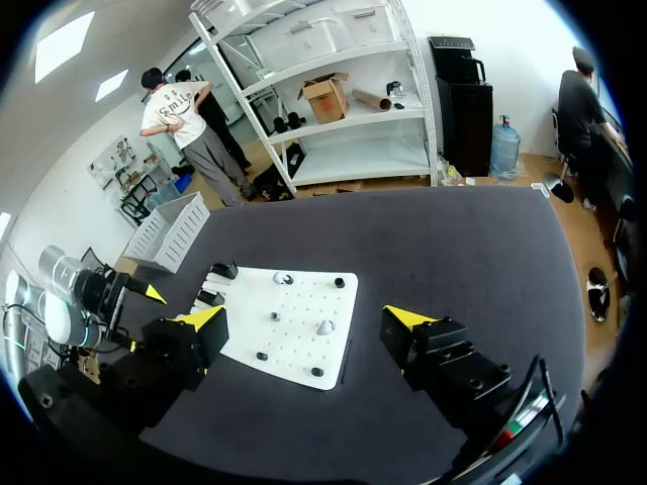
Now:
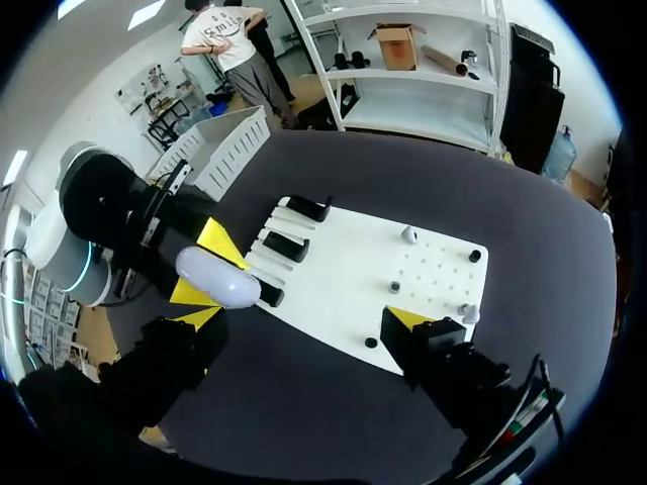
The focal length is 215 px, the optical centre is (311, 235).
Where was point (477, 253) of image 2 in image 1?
[340, 280]
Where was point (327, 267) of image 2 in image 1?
[236, 309]
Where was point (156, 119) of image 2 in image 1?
[127, 195]
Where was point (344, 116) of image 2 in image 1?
[293, 176]
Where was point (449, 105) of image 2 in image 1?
[388, 140]
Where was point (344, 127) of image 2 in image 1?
[294, 187]
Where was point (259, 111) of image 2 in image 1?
[197, 196]
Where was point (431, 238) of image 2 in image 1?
[305, 277]
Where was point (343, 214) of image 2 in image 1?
[249, 271]
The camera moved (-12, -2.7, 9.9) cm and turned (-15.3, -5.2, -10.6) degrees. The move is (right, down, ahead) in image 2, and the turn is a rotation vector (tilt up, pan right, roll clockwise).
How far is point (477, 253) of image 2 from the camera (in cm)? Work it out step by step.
Match in image 1: (340, 280)
Lens distortion: too large to triangulate
Depth ≈ 18.0 cm
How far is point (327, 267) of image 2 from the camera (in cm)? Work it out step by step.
Match in image 1: (236, 309)
Lens distortion: too large to triangulate
Depth ≈ 24.6 cm
